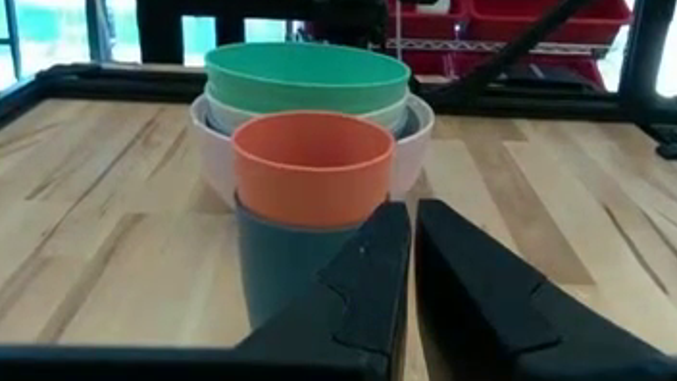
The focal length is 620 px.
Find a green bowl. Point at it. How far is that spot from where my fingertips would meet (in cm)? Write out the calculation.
Where the fingertips would meet: at (405, 236), depth ≈ 11.0 cm
Green bowl: at (345, 66), depth ≈ 50.9 cm
Ahead = object depth - fingertip depth = 50.9 - 11.0 = 39.9 cm
Right of the fingertips ≈ -1.2 cm
Down from the fingertips ≈ -6.9 cm
Straight-line distance = √(ahead² + right² + down²) = √(39.9² + (-1.2)² + (-6.9)²) = 40.5 cm
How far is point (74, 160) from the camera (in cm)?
59.4
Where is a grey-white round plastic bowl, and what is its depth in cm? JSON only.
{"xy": [212, 141], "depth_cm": 42.1}
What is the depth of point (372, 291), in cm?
7.0
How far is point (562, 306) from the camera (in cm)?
6.7
